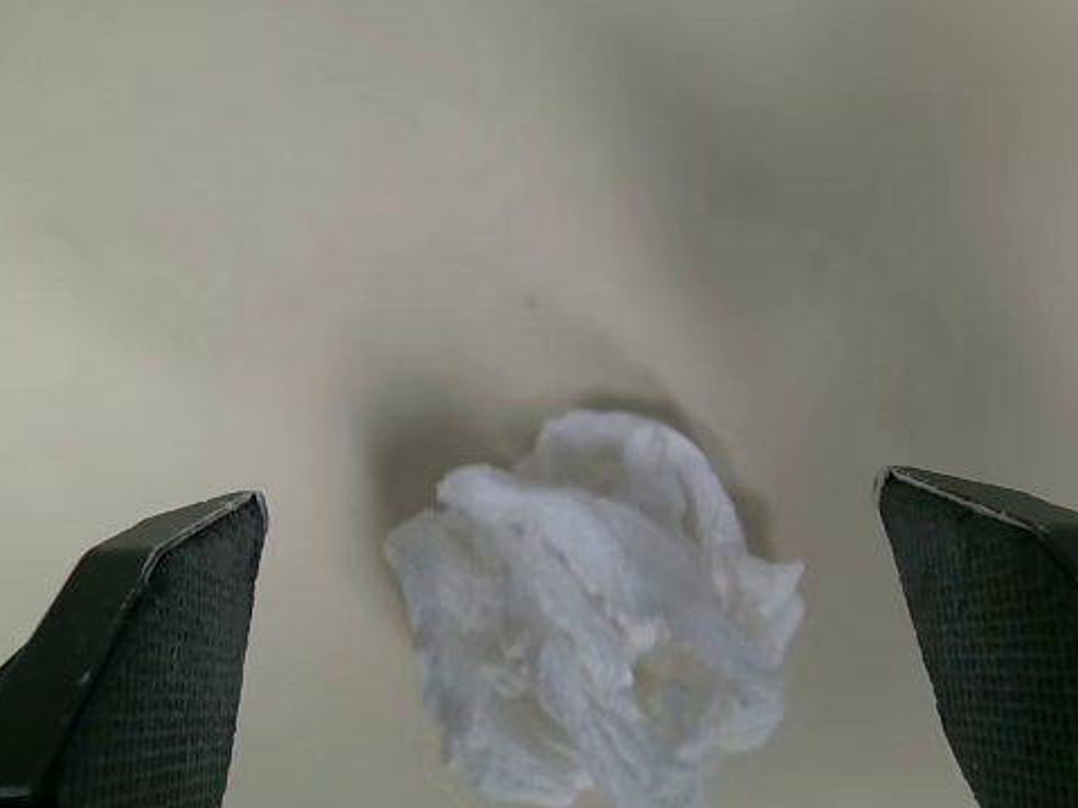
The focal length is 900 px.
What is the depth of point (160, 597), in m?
0.071
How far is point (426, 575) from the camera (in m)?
0.129
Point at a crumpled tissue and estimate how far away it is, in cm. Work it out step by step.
Pixel: (595, 626)
Endpoints: (440, 483), (733, 753)
Span in pixels = √((733 - 440)² + (753 - 483)²) = 398 px
Actual span ≈ 5.5 cm
Depth = focal length · actual span / span in pixels = 900 · 5.5 / 398 = 12.4 cm
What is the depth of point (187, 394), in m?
0.132
